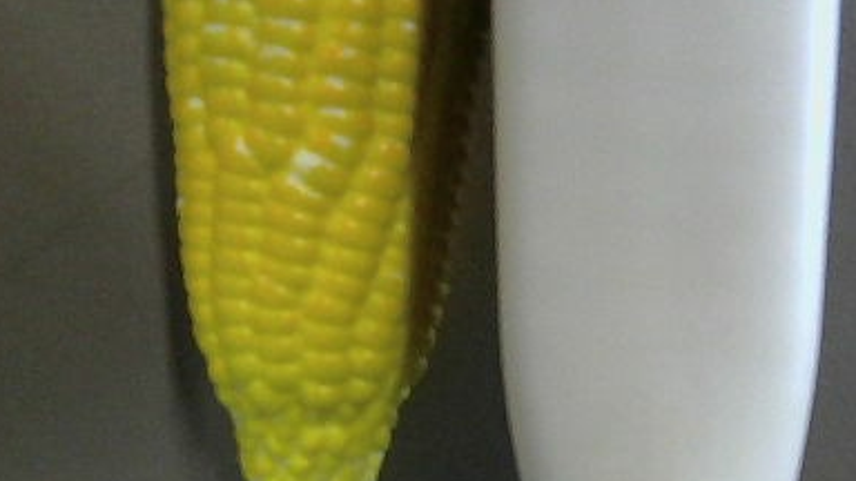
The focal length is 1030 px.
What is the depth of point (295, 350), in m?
0.15
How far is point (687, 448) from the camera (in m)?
0.12
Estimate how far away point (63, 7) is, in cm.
17.9
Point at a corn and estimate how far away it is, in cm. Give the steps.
Location: (313, 79)
Edges: (179, 209), (449, 209)
Size in the image = 449 - 179 = 270 px
Real size: about 4.0 cm
Depth = focal length * real size / size in the image = 1030 * 4.0 / 270 = 15.3 cm
